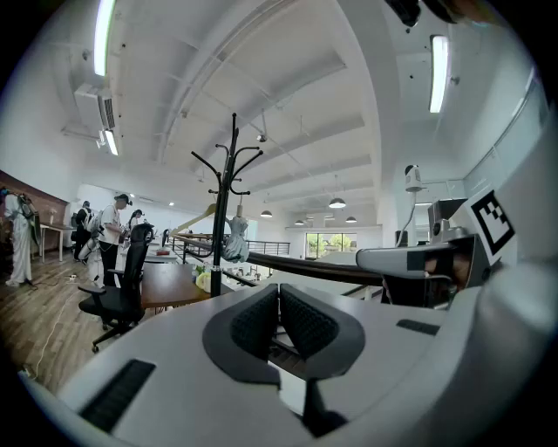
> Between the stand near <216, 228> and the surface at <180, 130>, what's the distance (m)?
3.53 meters.
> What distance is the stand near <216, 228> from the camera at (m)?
0.56 meters.
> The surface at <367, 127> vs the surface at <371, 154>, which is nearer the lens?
The surface at <367, 127>.
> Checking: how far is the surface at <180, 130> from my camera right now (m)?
2.33 meters.
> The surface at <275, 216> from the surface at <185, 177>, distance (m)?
3.77 meters.
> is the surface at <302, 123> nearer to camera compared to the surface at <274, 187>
Yes.
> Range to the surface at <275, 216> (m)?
5.26 meters.
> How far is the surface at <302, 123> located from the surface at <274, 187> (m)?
2.82 meters.
